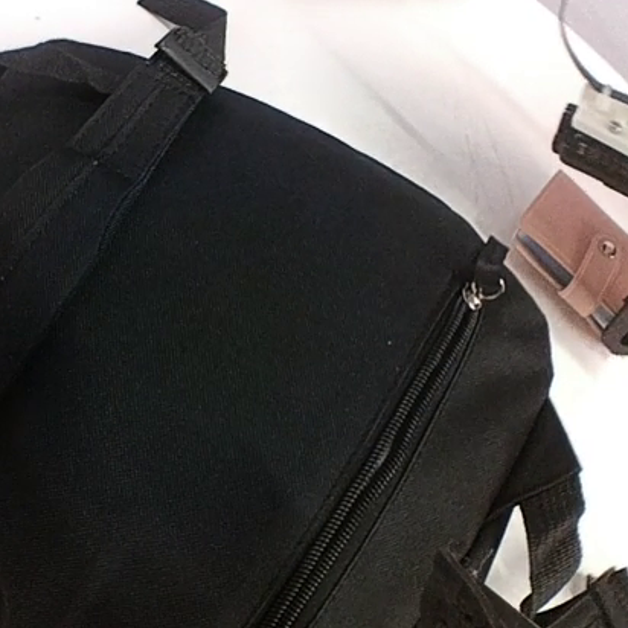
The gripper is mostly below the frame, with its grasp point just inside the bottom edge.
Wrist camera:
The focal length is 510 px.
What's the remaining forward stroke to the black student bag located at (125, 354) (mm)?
99 mm.
